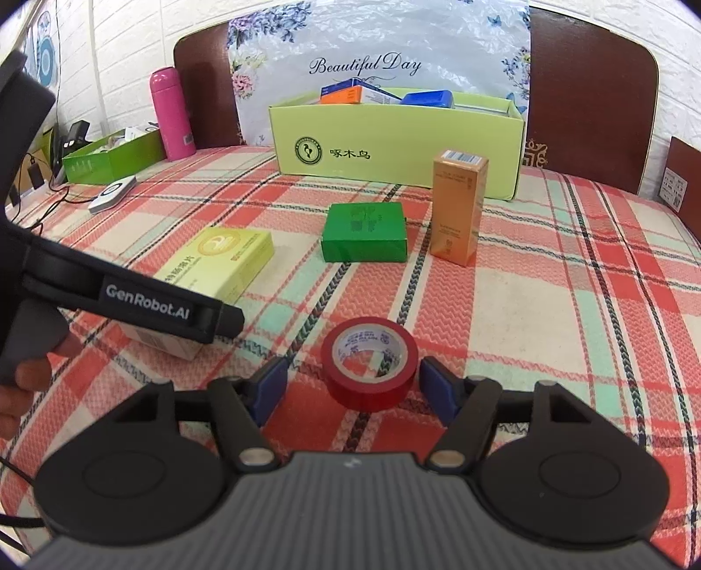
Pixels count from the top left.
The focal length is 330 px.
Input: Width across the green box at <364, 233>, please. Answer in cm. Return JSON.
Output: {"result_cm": 6.0}
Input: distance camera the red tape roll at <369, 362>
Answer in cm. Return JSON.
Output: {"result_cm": 15.2}
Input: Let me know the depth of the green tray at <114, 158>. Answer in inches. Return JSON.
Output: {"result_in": 17.6}
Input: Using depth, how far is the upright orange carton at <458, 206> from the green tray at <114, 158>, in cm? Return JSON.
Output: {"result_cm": 59.0}
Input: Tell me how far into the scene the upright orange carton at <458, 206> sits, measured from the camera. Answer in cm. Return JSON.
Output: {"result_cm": 19.7}
